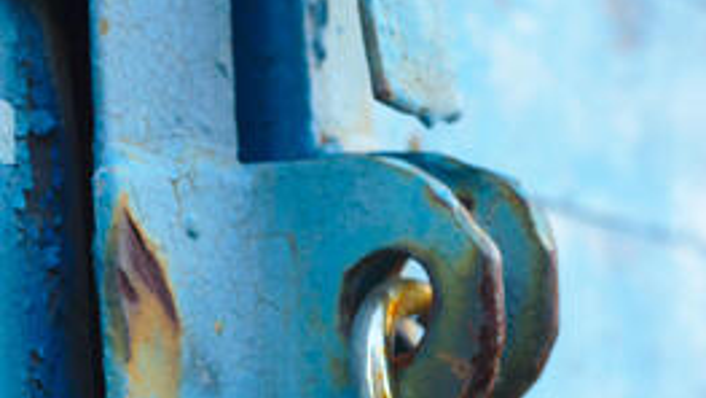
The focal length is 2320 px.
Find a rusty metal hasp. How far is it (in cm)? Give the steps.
Location: (301, 305)
Endpoints: (108, 337), (548, 262)
Apparent size = sqrt((548 - 108)**2 + (337 - 262)**2) = 446 px
Real size ~ 7.4 cm
Depth = focal length * real size / apparent size = 2320 * 7.4 / 446 = 38.5 cm
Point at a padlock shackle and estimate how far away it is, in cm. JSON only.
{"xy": [377, 361], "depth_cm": 38.4}
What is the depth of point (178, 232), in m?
0.380
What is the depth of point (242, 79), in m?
0.409
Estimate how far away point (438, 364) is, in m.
0.378
